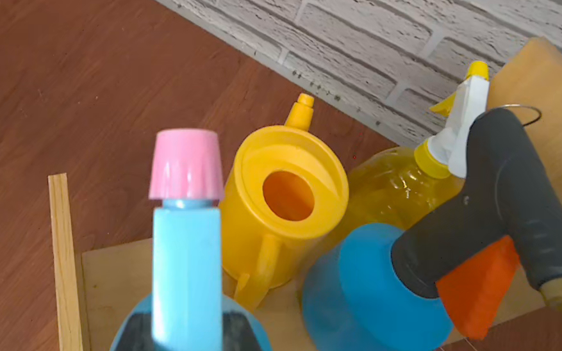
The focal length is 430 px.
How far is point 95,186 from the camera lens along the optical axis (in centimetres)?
51.3

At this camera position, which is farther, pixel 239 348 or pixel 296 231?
pixel 296 231

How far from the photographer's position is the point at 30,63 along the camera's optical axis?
55.8 centimetres

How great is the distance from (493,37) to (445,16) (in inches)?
2.27

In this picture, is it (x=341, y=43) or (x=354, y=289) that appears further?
(x=341, y=43)

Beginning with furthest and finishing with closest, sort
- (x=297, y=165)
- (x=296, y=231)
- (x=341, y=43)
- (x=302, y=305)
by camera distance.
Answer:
(x=341, y=43)
(x=302, y=305)
(x=297, y=165)
(x=296, y=231)

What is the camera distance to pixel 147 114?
58.3 centimetres

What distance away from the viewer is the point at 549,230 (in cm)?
23.9

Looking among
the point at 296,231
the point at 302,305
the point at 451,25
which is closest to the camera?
the point at 296,231

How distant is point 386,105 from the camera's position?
70.5cm

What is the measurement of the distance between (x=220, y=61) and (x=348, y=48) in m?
0.198

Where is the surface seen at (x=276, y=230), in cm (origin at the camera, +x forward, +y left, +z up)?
(34.0, 0.7, -3.6)

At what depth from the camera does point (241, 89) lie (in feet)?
2.162

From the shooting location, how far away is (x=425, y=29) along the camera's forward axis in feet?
1.953

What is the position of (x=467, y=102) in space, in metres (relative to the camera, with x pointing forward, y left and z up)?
(0.371, -0.141, 0.057)

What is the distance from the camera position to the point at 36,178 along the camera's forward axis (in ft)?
1.610

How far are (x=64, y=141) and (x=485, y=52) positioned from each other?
0.548 metres

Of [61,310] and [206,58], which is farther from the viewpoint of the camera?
[206,58]

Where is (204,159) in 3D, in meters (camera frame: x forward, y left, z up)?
(0.093, 0.017, 0.003)

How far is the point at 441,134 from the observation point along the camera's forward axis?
0.385 meters

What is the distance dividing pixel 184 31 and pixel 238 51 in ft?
0.314

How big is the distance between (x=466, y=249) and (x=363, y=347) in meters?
0.124

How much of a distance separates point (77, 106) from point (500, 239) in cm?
50.2
